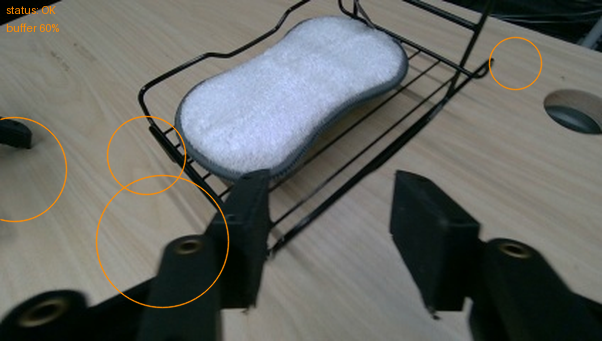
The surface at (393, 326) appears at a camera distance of 16.3 centimetres.
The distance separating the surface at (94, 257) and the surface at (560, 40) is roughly 42.2 centimetres.
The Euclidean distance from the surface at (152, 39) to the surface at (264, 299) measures 30.5 centimetres.
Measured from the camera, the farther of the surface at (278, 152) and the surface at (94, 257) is the surface at (94, 257).
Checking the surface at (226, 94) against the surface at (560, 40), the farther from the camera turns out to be the surface at (560, 40).
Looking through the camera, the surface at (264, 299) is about 17.7 centimetres away.
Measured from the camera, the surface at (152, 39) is 33.7 centimetres away.
